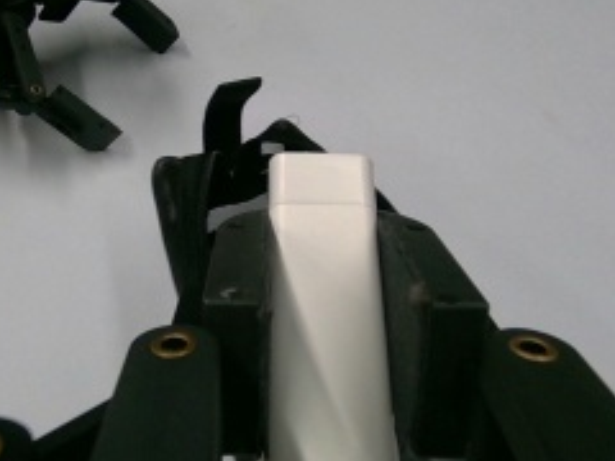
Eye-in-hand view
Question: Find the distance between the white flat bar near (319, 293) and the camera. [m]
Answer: 0.092 m

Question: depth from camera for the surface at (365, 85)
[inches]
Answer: 13.5 in

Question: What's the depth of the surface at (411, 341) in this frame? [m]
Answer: 0.078 m

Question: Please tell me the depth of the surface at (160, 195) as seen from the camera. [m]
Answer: 0.213 m

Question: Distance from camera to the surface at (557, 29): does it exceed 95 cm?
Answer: No

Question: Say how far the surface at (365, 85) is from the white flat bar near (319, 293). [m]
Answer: 0.272 m

